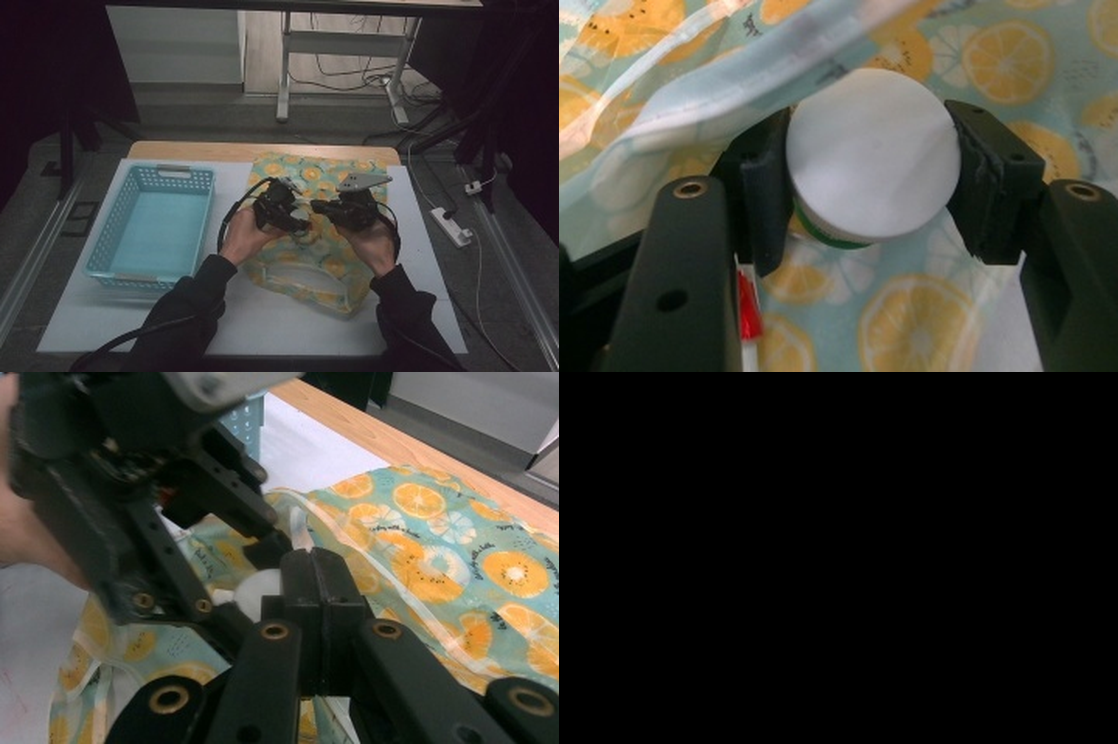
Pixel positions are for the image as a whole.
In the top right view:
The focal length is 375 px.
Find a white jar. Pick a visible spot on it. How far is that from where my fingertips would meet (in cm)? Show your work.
Where the fingertips would meet: pixel (857, 149), depth ≈ 10.8 cm
White jar: pixel (870, 165), depth ≈ 8.0 cm
Ahead = object depth − fingertip depth = 8.0 − 10.8 = -2.8 cm
Right of the fingertips ≈ 0.2 cm
Down from the fingertips ≈ 0.5 cm
Distance = √(ahead² + right² + down²) = √((-2.8)² + 0.2² + 0.5²) = 2.9 cm
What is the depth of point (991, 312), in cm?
16.6
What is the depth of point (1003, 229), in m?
0.07
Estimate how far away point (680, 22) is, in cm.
15.0
